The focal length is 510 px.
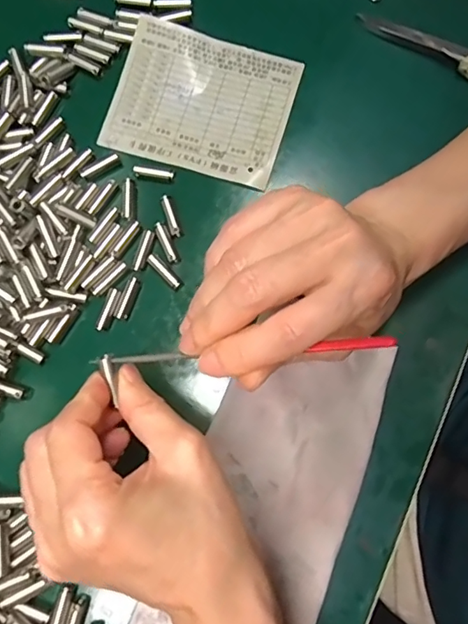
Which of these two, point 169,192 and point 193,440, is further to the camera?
point 169,192

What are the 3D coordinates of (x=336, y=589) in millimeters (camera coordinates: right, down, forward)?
(54, 145, 272)

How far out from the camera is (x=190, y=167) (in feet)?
1.008

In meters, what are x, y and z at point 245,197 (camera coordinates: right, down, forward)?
(0.007, -0.070, 0.306)

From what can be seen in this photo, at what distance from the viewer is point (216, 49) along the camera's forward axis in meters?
0.316

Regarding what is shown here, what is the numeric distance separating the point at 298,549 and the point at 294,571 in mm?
11

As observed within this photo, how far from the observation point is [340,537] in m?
0.269

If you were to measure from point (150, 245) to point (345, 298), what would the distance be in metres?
0.148

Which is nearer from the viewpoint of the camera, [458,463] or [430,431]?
[430,431]

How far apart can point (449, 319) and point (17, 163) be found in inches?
10.64

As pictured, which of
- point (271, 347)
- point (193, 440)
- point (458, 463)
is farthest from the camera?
point (458, 463)

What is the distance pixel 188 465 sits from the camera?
21.2 centimetres

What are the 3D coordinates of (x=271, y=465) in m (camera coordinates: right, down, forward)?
(0.021, 0.082, 0.278)

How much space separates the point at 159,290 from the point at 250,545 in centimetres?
14.5

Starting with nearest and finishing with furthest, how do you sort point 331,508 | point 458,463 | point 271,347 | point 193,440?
point 271,347 < point 193,440 < point 331,508 < point 458,463

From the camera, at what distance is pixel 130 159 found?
31.1 cm

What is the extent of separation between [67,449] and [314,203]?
13.4 centimetres

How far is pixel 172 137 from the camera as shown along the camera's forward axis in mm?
312

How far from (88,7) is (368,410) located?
30.4 cm

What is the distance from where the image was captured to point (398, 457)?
0.898ft

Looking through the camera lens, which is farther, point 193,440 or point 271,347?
point 193,440

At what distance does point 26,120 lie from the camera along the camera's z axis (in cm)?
31.2

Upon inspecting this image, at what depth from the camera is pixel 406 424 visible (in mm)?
277
